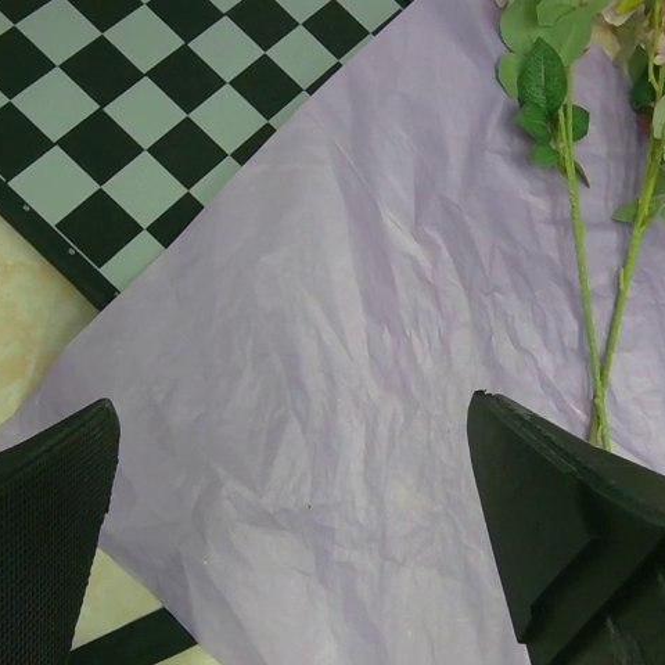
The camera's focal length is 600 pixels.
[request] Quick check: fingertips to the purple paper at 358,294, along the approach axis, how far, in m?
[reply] ~0.173 m.
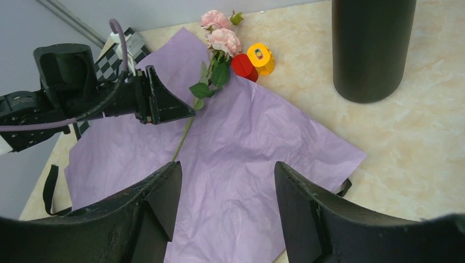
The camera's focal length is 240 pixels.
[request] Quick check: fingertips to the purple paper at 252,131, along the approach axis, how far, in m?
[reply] ~0.193 m.
